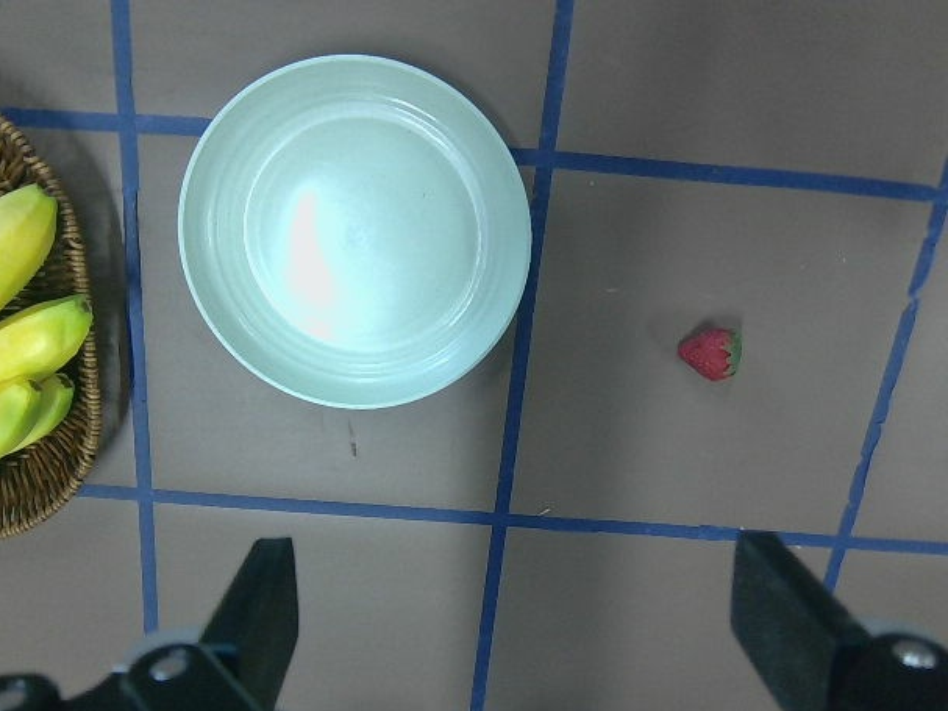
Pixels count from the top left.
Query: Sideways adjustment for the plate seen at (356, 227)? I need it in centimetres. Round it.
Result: left 8 centimetres
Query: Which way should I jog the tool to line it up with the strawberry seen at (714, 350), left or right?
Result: right
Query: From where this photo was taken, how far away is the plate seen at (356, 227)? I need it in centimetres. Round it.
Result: 43 centimetres
